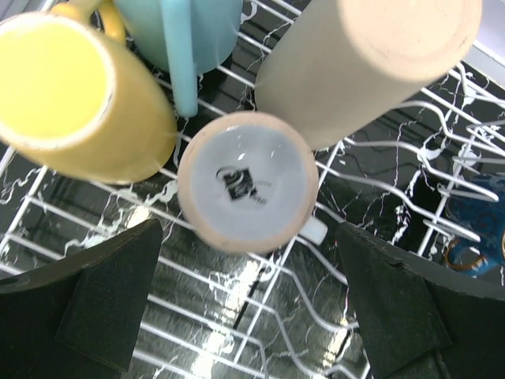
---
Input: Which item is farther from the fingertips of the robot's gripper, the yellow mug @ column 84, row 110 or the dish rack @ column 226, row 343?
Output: The dish rack
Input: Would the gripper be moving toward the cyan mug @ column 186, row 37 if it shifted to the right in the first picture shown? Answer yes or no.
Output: No
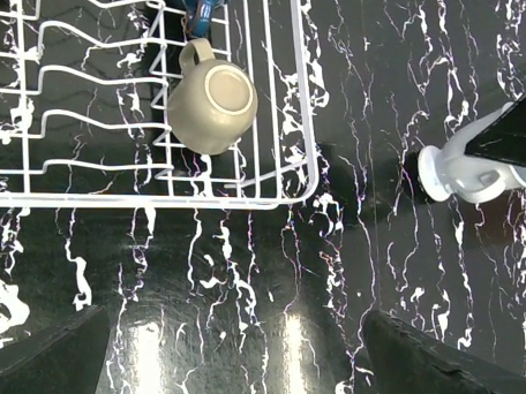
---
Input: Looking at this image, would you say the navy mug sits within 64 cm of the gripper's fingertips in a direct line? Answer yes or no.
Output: Yes
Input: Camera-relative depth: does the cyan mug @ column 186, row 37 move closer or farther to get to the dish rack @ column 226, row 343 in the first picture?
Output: Farther
